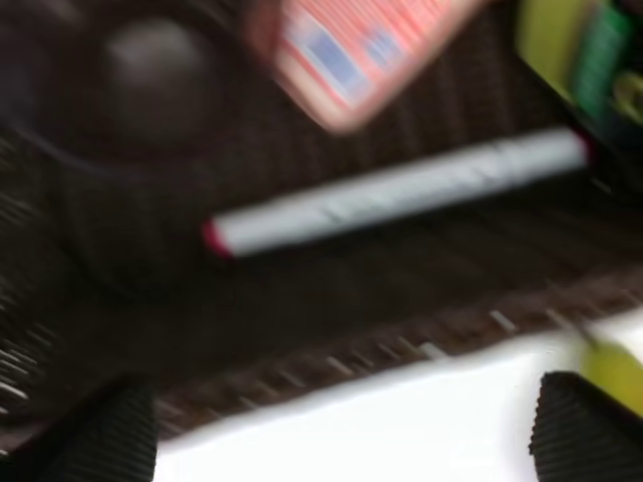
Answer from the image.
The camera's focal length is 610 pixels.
### How much does the white marker at pixel (402,194) measure along its longest side?
[1] 6 centimeters
[2] 10 centimeters
[3] 16 centimeters
3

### Quick check: width of the white marker at pixel (402,194)? (Unit: centimetres) A rough figure will do.
2 centimeters.

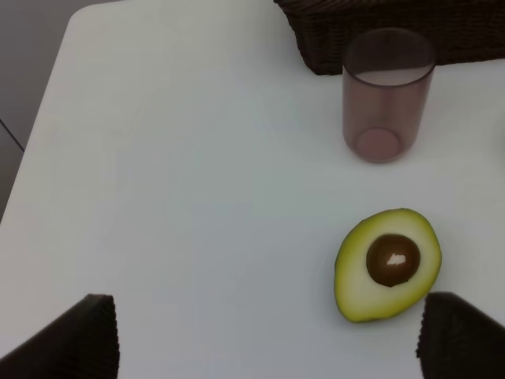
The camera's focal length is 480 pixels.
### How much does the mauve cup at pixel (387,95) measure along its longest side?
[1] 6 centimeters
[2] 4 centimeters
[3] 10 centimeters
3

### Quick check: width of the mauve cup at pixel (387,95)?
[1] 22 centimeters
[2] 11 centimeters
[3] 6 centimeters
[4] 3 centimeters
3

